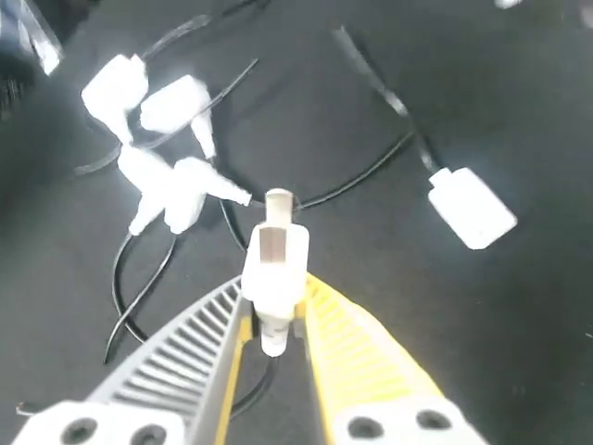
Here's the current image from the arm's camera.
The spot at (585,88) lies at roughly 28 cm from the camera.
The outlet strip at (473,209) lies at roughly 27 cm from the camera.
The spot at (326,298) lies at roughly 11 cm from the camera.
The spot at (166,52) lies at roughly 36 cm from the camera.
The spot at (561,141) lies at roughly 28 cm from the camera.
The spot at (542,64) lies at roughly 29 cm from the camera.
